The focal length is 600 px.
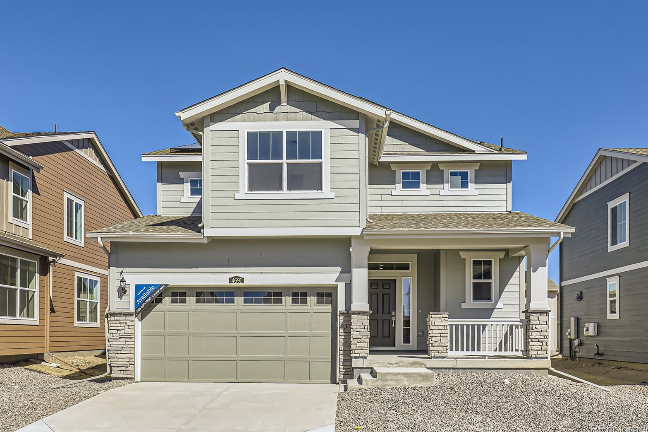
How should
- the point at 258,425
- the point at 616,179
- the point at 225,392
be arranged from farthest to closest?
1. the point at 616,179
2. the point at 225,392
3. the point at 258,425

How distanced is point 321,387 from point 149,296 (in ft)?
13.2

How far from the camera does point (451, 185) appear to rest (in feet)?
49.4

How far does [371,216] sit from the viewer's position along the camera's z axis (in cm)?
1417

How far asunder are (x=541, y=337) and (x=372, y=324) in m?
4.18

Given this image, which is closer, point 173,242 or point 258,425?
point 258,425

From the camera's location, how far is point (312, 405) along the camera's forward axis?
9.84m

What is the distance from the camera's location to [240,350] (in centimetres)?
1256

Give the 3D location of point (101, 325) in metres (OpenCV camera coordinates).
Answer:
(-7.12, 3.51, 19.32)

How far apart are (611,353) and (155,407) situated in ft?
44.7

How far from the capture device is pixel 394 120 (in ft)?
50.5

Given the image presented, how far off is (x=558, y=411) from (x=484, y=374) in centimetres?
289

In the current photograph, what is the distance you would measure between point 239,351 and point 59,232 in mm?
7371

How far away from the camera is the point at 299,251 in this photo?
41.4ft

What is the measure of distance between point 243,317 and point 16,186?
682 centimetres

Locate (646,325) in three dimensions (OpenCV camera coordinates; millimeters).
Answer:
(8311, 2827, 15517)

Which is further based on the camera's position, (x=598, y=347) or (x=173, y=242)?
(x=598, y=347)

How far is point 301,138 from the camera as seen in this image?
12.5 meters

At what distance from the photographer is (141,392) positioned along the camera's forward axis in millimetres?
11116

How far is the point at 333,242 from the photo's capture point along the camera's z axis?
41.4ft

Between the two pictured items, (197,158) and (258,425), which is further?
(197,158)

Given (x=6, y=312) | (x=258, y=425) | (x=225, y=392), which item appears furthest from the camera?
(x=6, y=312)

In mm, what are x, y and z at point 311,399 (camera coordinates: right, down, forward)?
(-219, 3145, 10323)
